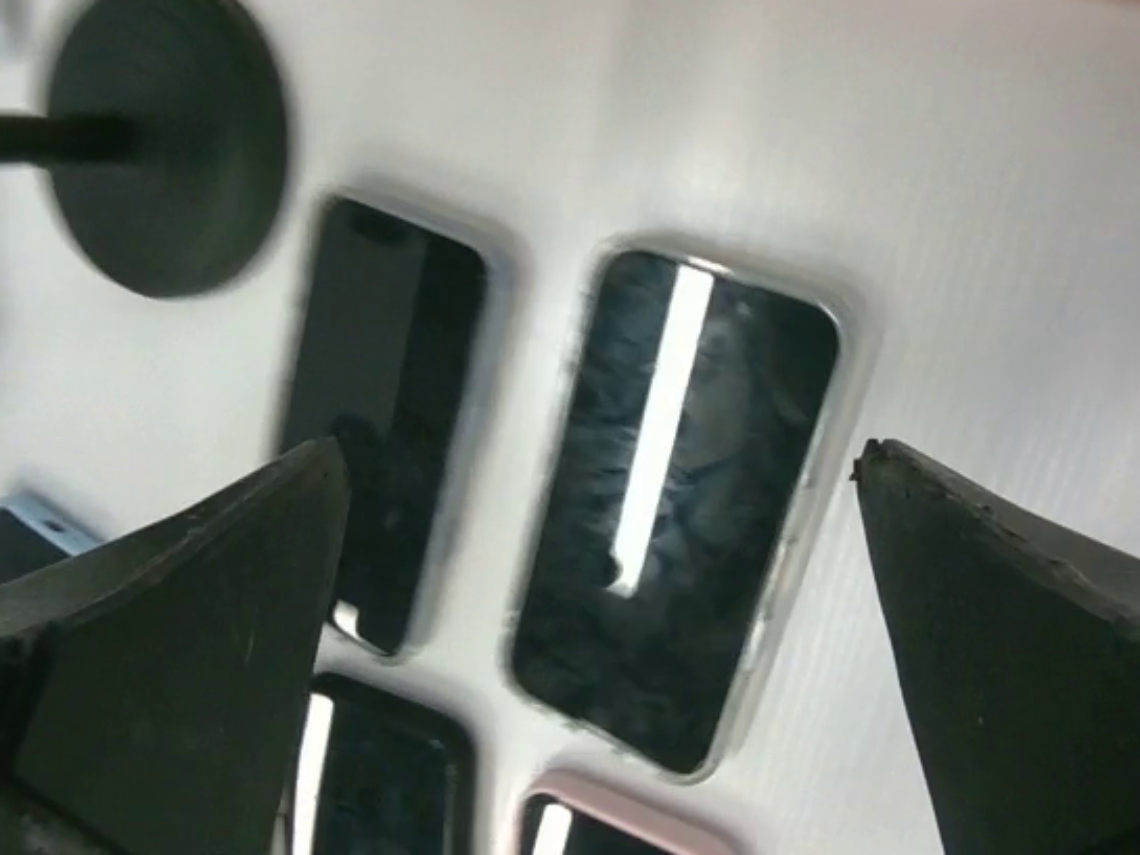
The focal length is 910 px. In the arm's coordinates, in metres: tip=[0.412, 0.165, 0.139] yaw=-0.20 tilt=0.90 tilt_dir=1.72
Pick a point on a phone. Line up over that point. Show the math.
Phone: at (38, 536)
Where the gripper would land: (763, 392)
Error right in the picture ~ -0.312 m
Error up in the picture ~ -0.077 m
Picture right, in the arm's axes = (cos(yaw), sin(yaw)) = (cos(-0.20), sin(-0.20)) = (0.980, -0.199)
Picture up, in the arm's axes = (-sin(yaw), cos(yaw)) = (0.199, 0.980)
Move = error right * picture right + error up * picture up = -0.312 * (0.980, -0.199) + (-0.077) * (0.199, 0.980) = (-0.321, -0.013) m
Goal = tip + move = (0.412, 0.165) + (-0.321, -0.013) = (0.091, 0.152) m
Length of the move = sqrt((-0.321)**2 + (-0.013)**2) = 0.321 m
Lined up already (within 0.02 m)? 0.321 >= 0.02, so no
